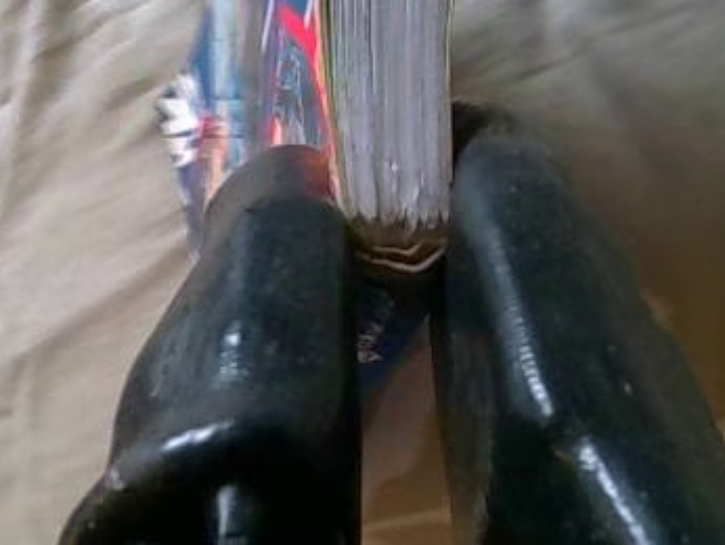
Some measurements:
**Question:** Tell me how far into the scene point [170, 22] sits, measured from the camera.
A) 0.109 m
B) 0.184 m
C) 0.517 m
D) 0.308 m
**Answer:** D) 0.308 m

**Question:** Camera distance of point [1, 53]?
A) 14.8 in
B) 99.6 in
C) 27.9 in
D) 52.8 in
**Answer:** A) 14.8 in

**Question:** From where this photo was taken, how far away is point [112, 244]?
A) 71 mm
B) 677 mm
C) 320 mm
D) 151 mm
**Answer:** C) 320 mm

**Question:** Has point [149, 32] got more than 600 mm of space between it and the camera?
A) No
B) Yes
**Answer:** A) No

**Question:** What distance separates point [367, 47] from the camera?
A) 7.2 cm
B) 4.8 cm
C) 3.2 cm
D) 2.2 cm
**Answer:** A) 7.2 cm

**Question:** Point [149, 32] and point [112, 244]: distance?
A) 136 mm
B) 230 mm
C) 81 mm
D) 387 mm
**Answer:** C) 81 mm

